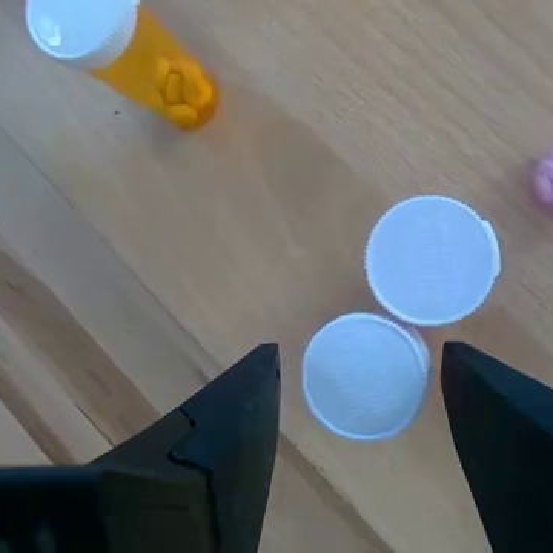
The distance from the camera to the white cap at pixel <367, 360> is 0.100 metres.
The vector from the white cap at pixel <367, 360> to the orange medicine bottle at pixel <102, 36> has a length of 0.096 metres.
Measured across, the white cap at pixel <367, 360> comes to 0.024 metres.
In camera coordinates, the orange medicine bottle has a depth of 0.115 metres.
